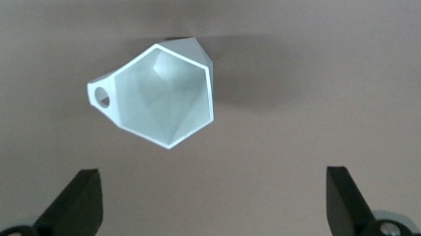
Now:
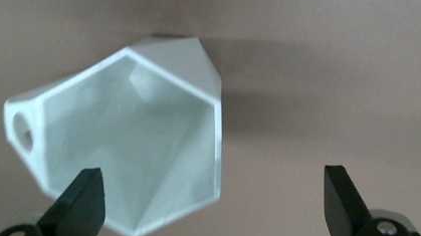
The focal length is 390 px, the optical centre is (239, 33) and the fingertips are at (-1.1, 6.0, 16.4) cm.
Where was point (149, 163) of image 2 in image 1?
[172, 115]
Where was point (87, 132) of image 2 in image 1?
[136, 98]
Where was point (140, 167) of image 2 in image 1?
[168, 116]
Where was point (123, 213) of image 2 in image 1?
[161, 136]
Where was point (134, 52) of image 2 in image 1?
[161, 46]
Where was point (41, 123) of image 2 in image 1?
[114, 90]
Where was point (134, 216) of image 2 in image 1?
[167, 137]
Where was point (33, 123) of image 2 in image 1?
[109, 91]
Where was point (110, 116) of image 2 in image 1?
[146, 90]
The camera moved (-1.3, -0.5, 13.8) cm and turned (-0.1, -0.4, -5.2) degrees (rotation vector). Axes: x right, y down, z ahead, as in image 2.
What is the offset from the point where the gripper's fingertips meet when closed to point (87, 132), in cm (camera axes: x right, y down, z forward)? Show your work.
In image 1: (136, 98)
Lens distortion: small
Without the rotation = (136, 98) rotated by (0.1, 0.4, 5.2) degrees = (134, 88)
Shift in x = 134 - 87 = 47 px
Pixels from centre = 134 - 239 = -105 px
Depth = (focal length × move right - pixels from centre × move ahead) / shift = (390 × (-1.3) - (-105) × 13.8) / 47 = (-507 - (-1449)) / 47 = 942 / 47 = 20.0 cm
Right of the camera = (x - centre x) × depth / focal length = (87 - 239) × 20.0 / 390 = -7.8 cm
Down from the camera = (y - centre y) × depth / focal length = (132 - 33) × 20.0 / 390 = 5.1 cm
From the fingertips = (right, down, depth) - fingertips = (-7.8, 5.1, 20.0) - (-1.1, 6.0, 16.4) = (-6.7, -0.9, 3.6) cm
Between the fingers? no
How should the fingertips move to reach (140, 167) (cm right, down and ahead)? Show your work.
In image 1: (168, 116)
Lens distortion: small
Without the rotation = (168, 116) rotated by (0.1, 0.4, 5.2) degrees = (164, 109)
Shift in y = 109 - 167 = -58 px
Pixels from centre = 109 - 33 = 76 px
Depth = (focal length × move down - pixels from centre × move ahead) / shift = (390 × (-0.5) - 76 × 13.8) / (-58) = (-195 - 1048.8) / (-58) = -1243.8 / (-58) = 21.4 cm
Right of the camera = (x - centre x) × depth / focal length = (140 - 239) × 21.4 / 390 = -5.4 cm
Down from the camera = (y - centre y) × depth / focal length = (167 - 33) × 21.4 / 390 = 7.4 cm
From the fingertips = (right, down, depth) - fingertips = (-5.4, 7.4, 21.4) - (-1.1, 6.0, 16.4) = (-4.3, 1.4, 5.0) cm
Between the fingers? no
